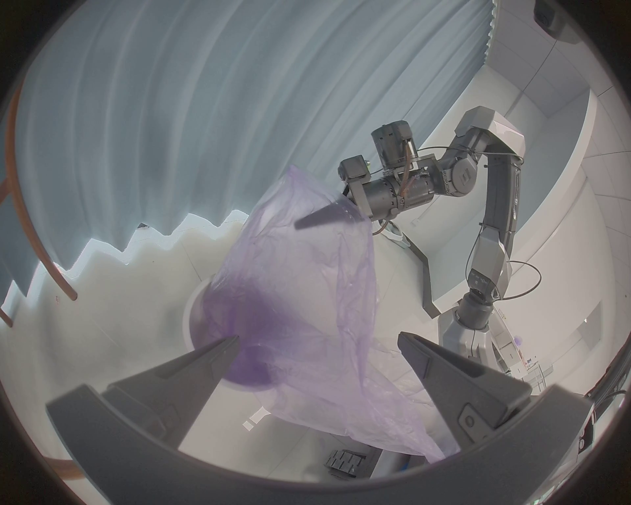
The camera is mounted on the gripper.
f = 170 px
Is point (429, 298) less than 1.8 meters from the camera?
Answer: yep
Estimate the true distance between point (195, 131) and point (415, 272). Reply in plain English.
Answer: It's about 1.97 meters.
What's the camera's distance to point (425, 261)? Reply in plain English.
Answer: About 1.96 meters.
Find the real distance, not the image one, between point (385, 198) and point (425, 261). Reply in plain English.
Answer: Looks like 2.20 meters.
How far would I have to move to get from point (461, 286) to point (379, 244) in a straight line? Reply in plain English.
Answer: Roughly 0.81 meters.
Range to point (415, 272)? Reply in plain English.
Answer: It's about 1.64 meters away.
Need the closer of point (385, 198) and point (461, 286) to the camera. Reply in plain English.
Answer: Point (385, 198) is closer.
